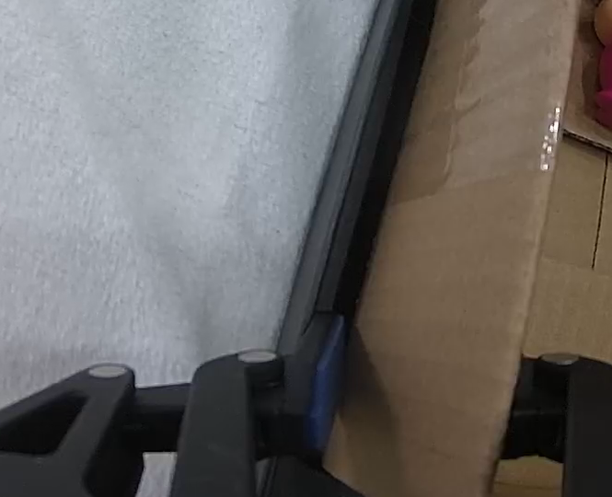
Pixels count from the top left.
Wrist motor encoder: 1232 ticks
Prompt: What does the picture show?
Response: A black gripper is around a brown cardboard flap or panel, with a pale fuzzy cloth and a black edge to the left and some pink and orange items at the top right.

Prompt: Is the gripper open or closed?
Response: The gripper is open, with its fingers apart on either side of the cardboard.

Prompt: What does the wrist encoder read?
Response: The wrist motor encoder reads 1232 ticks.

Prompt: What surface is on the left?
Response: The left side is a pale grey, fuzzy cloth surface.

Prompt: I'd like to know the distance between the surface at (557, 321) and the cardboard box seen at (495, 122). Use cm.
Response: 9.8 cm.

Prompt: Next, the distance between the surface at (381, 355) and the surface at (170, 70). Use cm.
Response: 10.2 cm.

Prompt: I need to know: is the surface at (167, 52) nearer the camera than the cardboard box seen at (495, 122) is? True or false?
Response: False.

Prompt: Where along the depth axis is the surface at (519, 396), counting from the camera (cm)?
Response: 10.2 cm.

